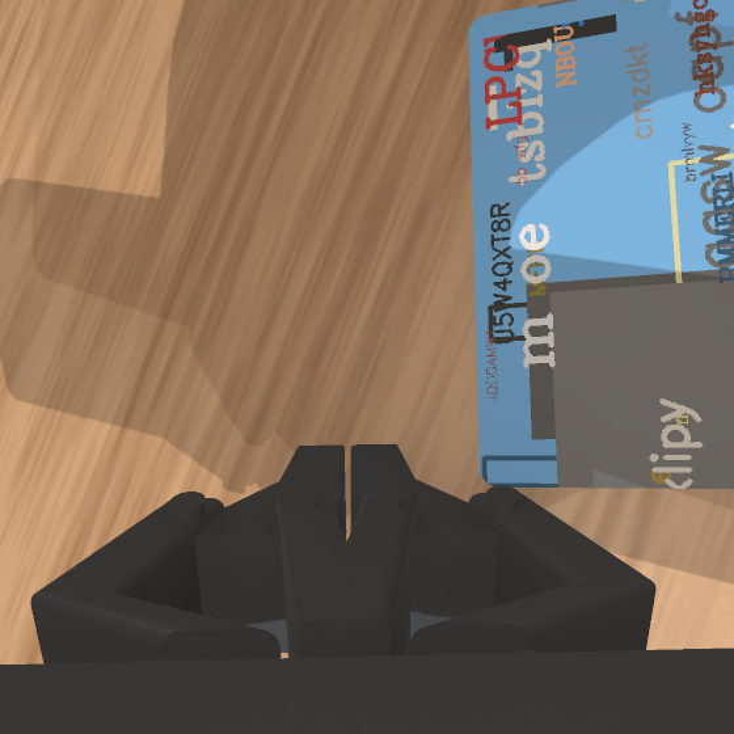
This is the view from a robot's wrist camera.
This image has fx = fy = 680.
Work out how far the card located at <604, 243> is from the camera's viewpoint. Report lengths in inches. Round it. Estimated at 4 in.
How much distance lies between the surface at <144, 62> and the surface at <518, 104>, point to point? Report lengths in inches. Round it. Around 3 in.
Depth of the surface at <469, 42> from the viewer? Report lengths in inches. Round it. It's roughly 5 in from the lens.
